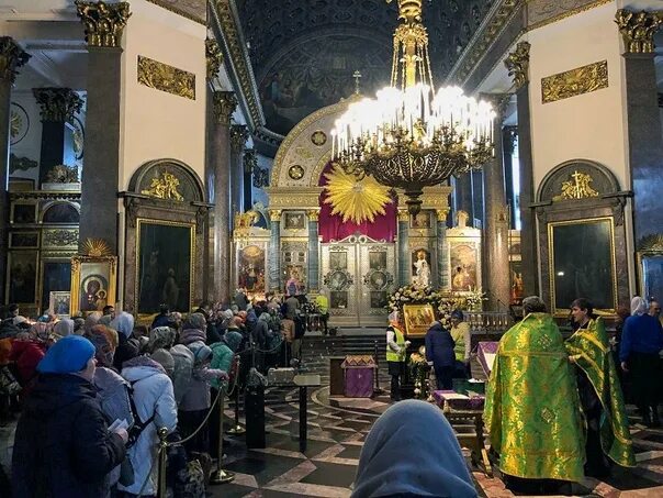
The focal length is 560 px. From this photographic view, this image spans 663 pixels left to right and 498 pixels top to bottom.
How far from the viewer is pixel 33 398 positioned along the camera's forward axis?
8.96ft

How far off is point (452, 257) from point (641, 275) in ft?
30.5

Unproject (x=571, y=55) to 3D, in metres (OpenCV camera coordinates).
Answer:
(5.70, -4.60, 13.31)

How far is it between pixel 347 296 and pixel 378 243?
8.16 feet

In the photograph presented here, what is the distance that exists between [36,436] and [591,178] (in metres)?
12.8

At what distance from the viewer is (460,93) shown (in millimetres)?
8883

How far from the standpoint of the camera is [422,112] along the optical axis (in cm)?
852

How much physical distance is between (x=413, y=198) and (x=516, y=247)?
12.7 m

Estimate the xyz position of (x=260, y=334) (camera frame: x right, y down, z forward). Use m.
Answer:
(-1.38, 1.67, 10.91)

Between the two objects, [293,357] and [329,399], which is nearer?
[329,399]

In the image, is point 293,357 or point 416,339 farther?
point 293,357

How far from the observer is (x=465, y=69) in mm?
19391

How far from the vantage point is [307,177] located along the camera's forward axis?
896 inches

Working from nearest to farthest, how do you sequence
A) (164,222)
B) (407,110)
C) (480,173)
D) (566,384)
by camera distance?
1. (566,384)
2. (407,110)
3. (164,222)
4. (480,173)

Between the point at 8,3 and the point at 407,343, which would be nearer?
the point at 407,343

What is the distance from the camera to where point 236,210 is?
22.5m

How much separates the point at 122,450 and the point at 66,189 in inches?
574

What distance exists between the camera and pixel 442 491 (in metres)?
1.36

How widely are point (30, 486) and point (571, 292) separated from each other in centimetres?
1236

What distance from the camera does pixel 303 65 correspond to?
28.8m

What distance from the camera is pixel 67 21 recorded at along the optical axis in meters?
13.1

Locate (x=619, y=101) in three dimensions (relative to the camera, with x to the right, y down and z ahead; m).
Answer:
(6.43, -3.28, 12.48)

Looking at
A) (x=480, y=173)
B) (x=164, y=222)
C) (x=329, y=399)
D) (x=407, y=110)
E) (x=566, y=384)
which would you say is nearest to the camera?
(x=566, y=384)
